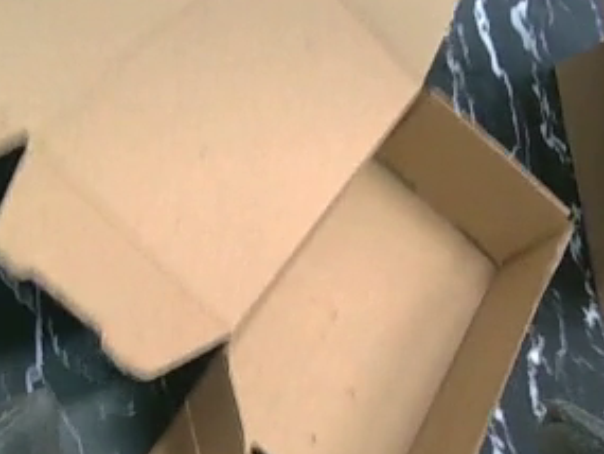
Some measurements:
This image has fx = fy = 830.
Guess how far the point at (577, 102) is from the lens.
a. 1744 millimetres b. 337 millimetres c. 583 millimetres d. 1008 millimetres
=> c. 583 millimetres
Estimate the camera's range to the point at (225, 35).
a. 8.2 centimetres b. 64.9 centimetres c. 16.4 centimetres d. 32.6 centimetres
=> d. 32.6 centimetres
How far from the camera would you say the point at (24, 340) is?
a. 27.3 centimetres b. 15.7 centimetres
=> a. 27.3 centimetres
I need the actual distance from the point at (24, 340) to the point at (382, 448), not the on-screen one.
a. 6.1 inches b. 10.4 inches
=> a. 6.1 inches
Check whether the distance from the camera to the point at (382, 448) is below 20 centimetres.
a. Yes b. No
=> b. No
